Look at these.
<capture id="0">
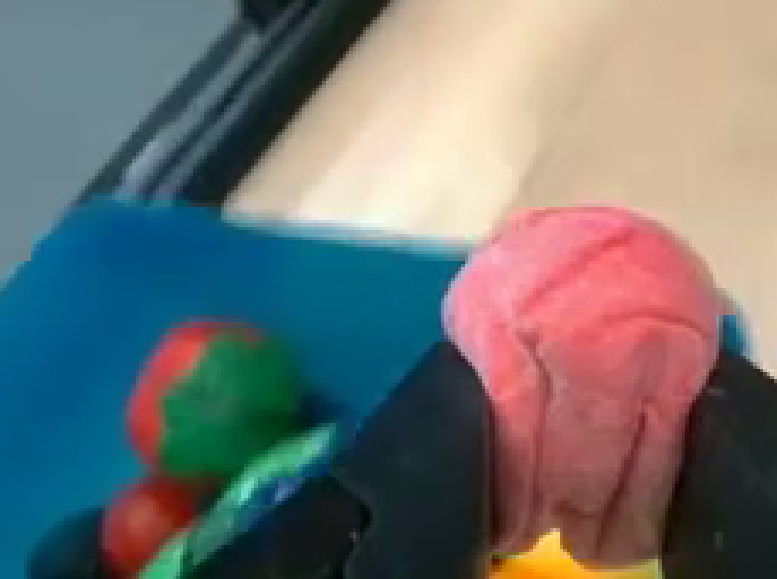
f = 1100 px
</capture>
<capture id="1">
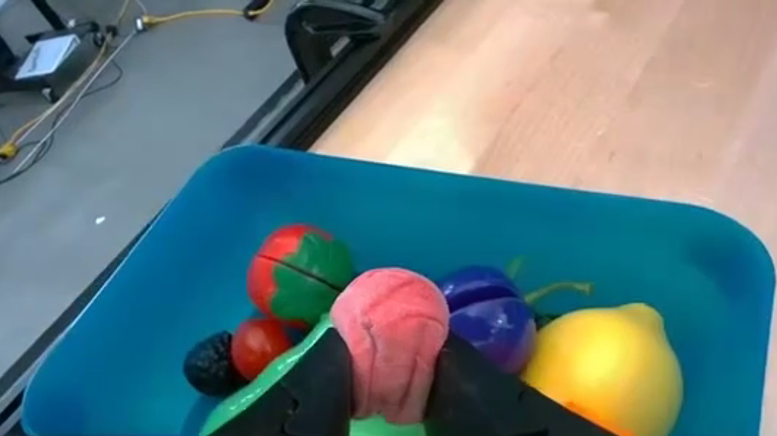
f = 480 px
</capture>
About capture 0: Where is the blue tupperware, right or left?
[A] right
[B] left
B
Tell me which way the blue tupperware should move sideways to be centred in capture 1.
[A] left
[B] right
A
